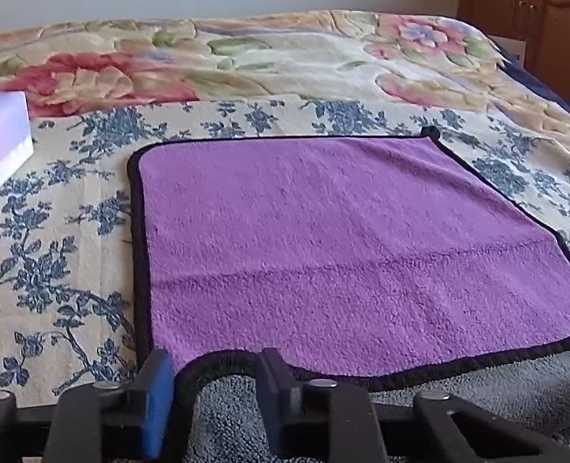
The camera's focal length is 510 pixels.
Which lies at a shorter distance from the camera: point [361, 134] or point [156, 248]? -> Point [156, 248]
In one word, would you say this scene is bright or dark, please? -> Bright
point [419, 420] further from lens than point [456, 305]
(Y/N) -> N
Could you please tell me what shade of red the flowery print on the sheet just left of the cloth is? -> That print is blue, not red.
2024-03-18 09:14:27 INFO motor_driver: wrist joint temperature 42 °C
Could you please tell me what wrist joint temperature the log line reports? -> The log line reports a wrist joint temperature of 42 °C.
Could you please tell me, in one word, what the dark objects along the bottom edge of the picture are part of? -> Gripper
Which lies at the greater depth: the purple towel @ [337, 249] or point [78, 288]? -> The purple towel @ [337, 249]
